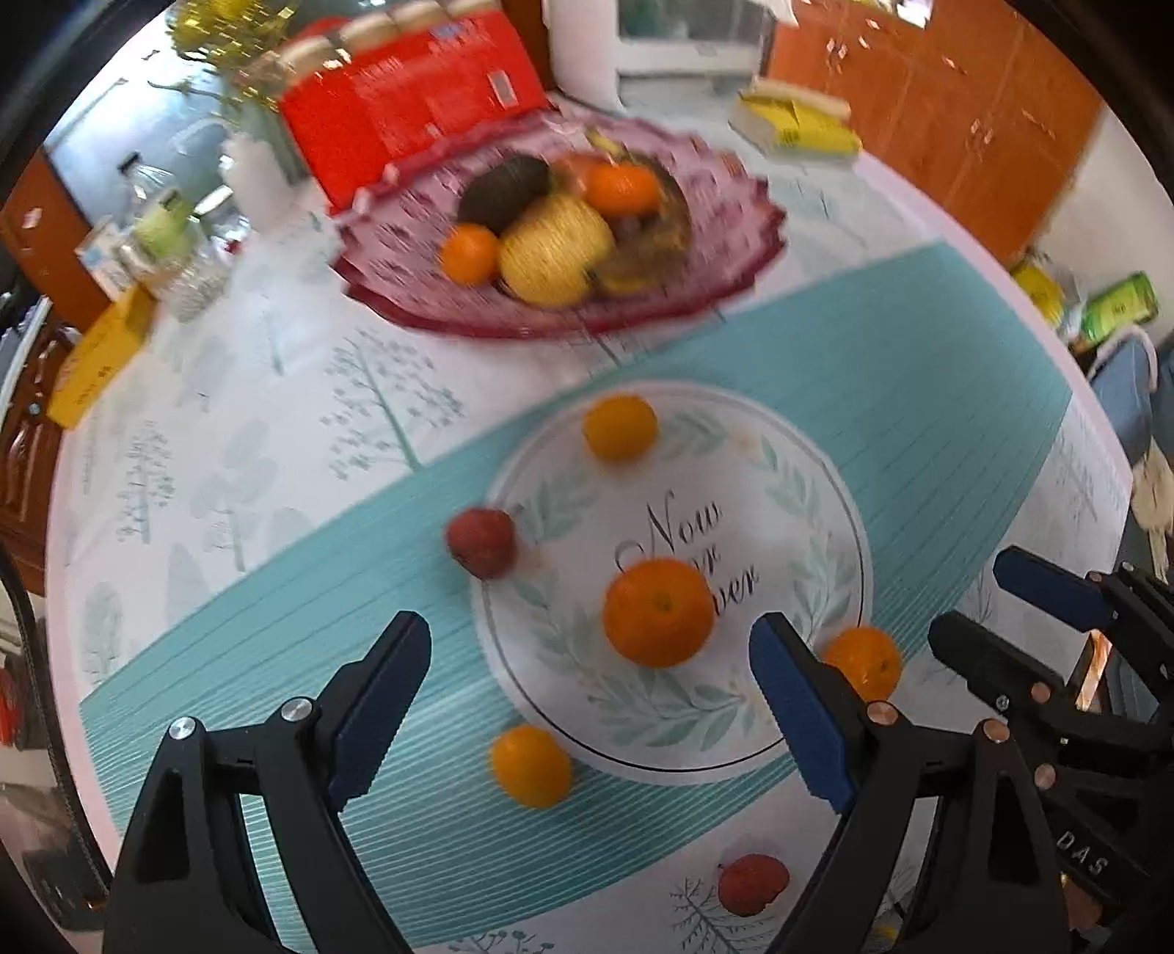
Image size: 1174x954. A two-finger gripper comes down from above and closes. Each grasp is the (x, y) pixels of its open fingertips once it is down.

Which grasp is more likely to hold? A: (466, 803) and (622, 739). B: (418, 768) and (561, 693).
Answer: A

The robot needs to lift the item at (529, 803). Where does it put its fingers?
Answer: [[484, 783], [589, 737]]

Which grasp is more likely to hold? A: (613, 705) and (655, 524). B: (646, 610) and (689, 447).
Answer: A

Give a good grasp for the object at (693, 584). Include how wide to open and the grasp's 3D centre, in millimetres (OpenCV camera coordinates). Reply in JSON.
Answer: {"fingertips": [[606, 561], [704, 673]], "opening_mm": 67, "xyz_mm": [31, 52, 191]}

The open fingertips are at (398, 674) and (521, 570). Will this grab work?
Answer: No

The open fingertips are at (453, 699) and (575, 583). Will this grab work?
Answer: No

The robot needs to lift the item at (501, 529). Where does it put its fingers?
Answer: [[446, 583], [531, 512]]

